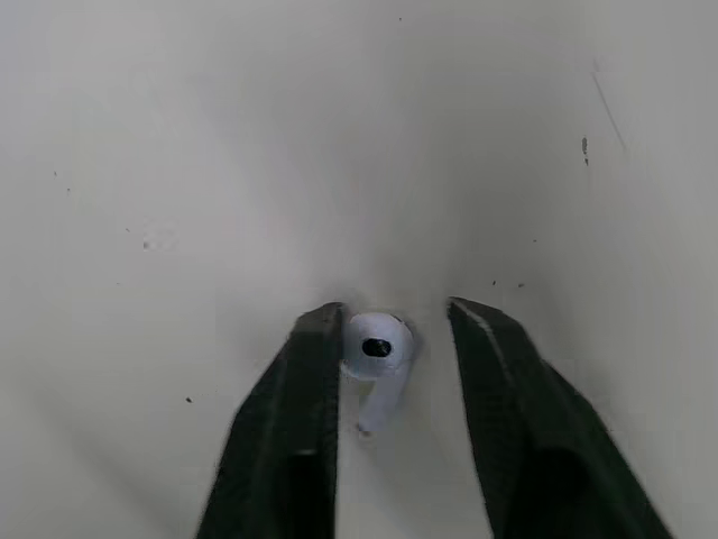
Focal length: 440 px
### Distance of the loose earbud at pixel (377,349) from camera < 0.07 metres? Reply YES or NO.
NO

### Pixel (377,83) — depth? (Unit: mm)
It's roughly 93 millimetres from the lens.

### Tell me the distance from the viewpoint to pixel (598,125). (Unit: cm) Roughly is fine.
Somewhere near 10 centimetres.

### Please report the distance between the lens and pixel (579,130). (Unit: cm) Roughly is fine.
Its depth is about 10 centimetres.

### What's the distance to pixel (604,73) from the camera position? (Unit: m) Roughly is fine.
Depth: 0.09 metres.

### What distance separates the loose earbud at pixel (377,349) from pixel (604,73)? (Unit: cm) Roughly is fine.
Close to 8 centimetres.

